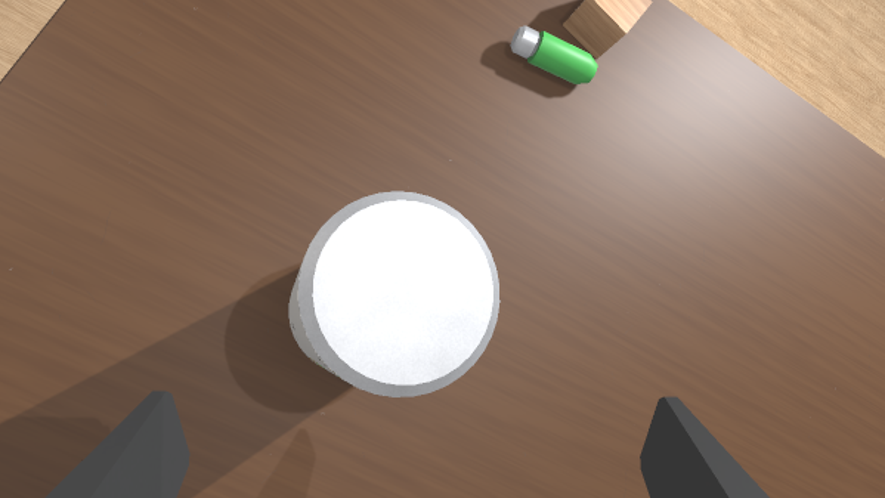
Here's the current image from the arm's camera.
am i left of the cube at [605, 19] yes
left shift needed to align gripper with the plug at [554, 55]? no
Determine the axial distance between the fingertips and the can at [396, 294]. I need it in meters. 0.075 meters along the approach axis.
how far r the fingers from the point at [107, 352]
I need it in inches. Approximately 8.6 inches.
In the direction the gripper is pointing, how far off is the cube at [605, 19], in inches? 11.3 inches in the pointing direction.
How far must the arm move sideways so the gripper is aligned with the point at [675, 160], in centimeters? Best guess: 16.7 centimeters to the right.
